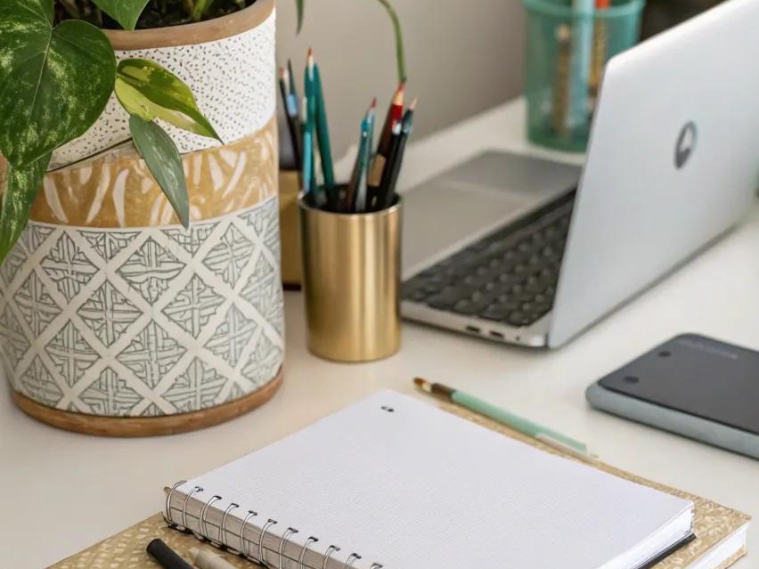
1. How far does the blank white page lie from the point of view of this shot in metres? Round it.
1.2 m
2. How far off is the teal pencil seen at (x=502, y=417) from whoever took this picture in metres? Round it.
1.4 m
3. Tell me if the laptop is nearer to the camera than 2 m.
yes
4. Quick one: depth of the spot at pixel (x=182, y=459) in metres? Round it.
1.3 m
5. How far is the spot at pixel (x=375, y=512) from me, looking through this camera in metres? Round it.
1.2 m
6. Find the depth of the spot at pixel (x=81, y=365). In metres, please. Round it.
1.3 m
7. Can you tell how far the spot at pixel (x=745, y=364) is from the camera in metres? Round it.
1.4 m
